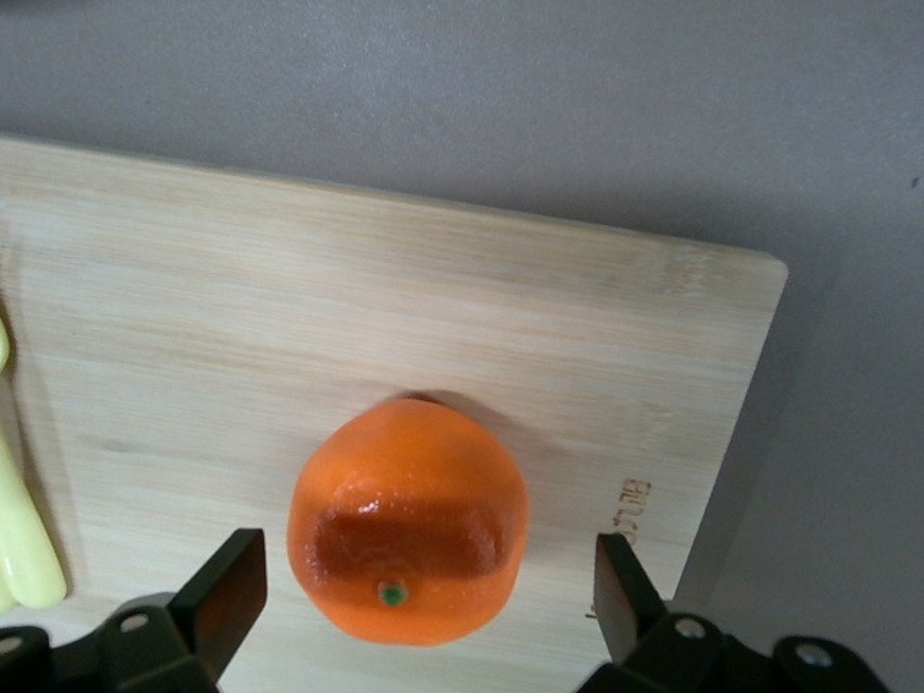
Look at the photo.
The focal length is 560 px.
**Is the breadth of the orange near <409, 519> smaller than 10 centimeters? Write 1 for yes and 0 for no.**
1

